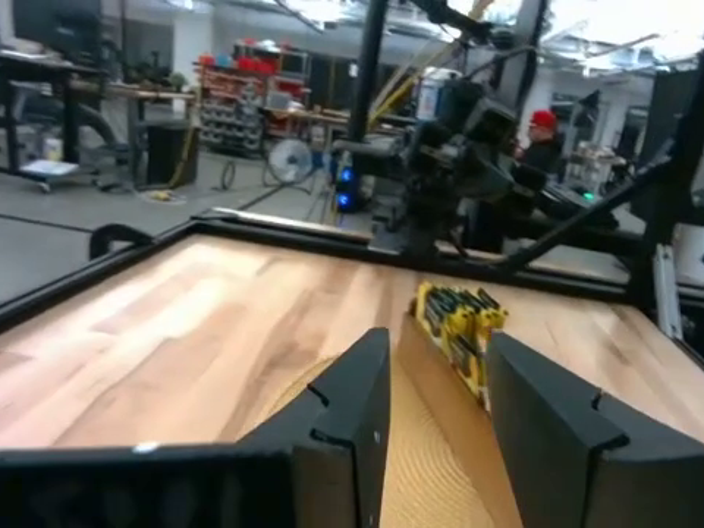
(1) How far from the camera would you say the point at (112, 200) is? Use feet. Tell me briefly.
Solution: The estimated depth of the point at (112, 200) from the camera is 10.6 ft.
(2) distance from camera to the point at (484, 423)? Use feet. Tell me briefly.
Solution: The point at (484, 423) lies at roughly 1.0 ft from the camera.
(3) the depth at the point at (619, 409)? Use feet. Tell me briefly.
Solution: The depth of the point at (619, 409) is 0.2 ft.
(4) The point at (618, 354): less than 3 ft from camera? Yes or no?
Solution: Yes
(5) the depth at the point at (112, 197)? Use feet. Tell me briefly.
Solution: The point at (112, 197) appears at a camera distance of 10.7 ft.
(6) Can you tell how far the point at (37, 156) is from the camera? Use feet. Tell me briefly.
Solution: Looking through the camera, the point at (37, 156) is about 11.7 ft away.
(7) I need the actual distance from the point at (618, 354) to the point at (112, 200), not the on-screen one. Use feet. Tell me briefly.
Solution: The Euclidean distance from the point at (618, 354) to the point at (112, 200) measures 11.0 ft.
